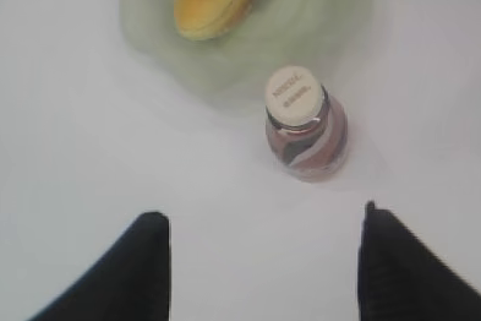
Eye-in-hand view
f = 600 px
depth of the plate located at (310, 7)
0.514m.
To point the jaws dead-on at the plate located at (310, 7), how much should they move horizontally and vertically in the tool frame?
0.044m to the right, then 0.042m down.
